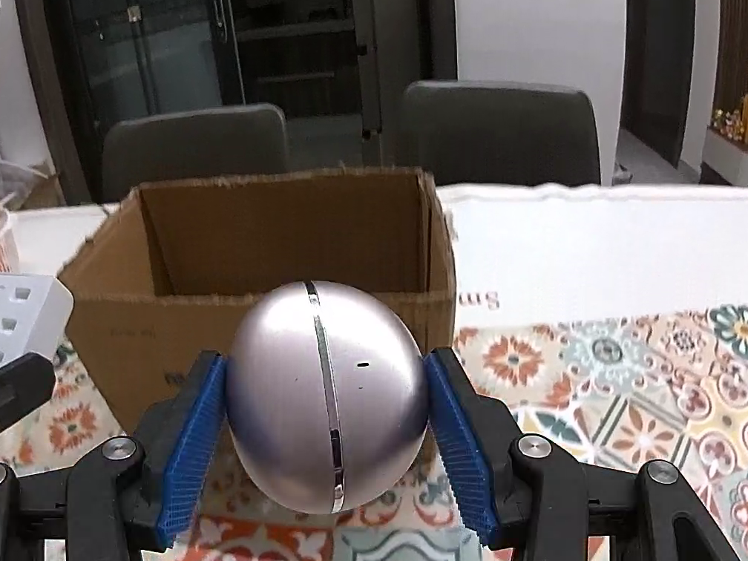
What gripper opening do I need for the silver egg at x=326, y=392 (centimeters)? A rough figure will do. 5 cm.
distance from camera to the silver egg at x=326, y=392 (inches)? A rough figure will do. 4 in.
